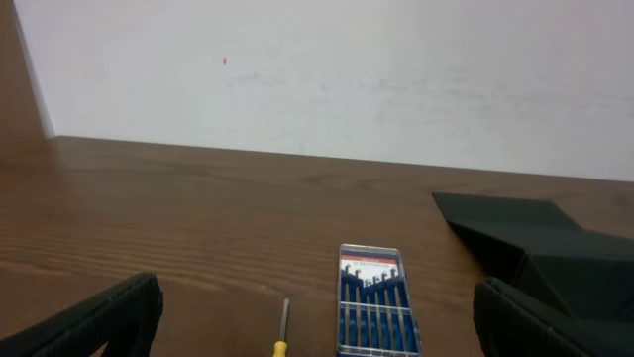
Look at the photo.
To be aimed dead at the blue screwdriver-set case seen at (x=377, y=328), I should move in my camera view down.
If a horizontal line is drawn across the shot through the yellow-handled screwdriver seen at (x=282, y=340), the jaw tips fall above it.
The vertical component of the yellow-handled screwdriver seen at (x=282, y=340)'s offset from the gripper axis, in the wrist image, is 18 centimetres down.
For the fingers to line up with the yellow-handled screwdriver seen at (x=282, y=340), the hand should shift 3 centimetres left.
